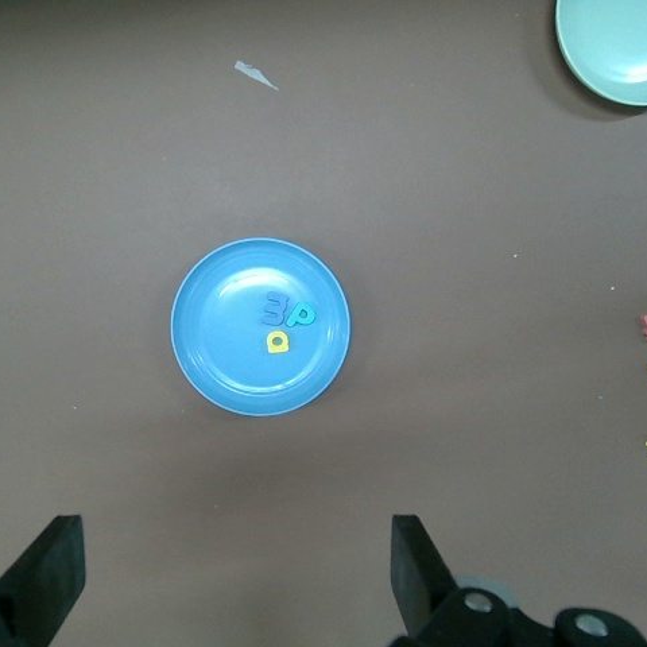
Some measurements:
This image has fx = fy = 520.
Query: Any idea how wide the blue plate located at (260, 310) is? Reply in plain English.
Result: The blue plate located at (260, 310) is roughly 197 mm across.
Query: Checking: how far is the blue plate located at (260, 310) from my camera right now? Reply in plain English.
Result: Looking through the camera, the blue plate located at (260, 310) is about 592 mm away.
